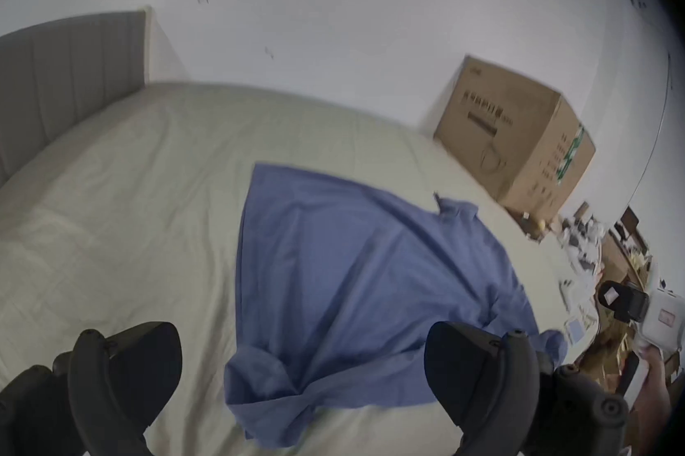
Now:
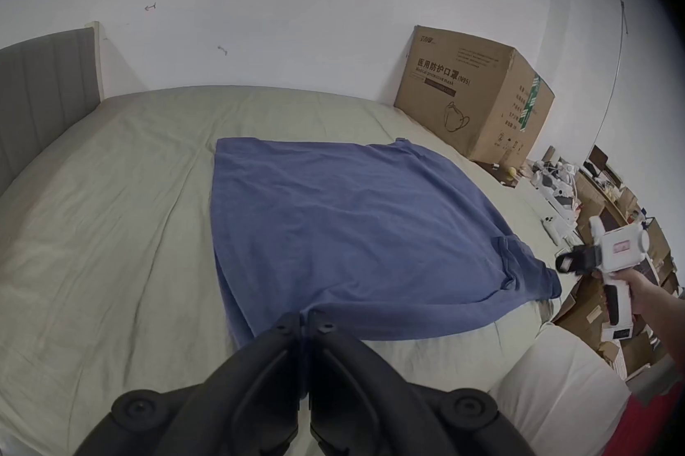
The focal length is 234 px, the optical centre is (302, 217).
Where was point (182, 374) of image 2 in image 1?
hidden
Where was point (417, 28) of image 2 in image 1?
[468, 57]
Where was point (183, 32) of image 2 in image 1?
[233, 30]
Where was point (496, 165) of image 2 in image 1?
[526, 214]
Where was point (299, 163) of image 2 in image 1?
[320, 186]
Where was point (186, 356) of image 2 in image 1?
hidden
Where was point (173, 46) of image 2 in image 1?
[222, 43]
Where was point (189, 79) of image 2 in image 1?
[233, 78]
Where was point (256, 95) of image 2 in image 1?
[295, 104]
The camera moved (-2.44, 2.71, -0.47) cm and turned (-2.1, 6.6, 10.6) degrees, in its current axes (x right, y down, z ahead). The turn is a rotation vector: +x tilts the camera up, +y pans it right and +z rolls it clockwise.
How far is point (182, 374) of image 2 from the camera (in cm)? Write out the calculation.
In image 1: hidden, so can't triangulate
Estimated depth ≈ 15.7 cm
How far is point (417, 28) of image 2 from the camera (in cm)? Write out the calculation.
In image 1: (468, 57)
Lens distortion: too large to triangulate
Estimated depth ≈ 86.6 cm
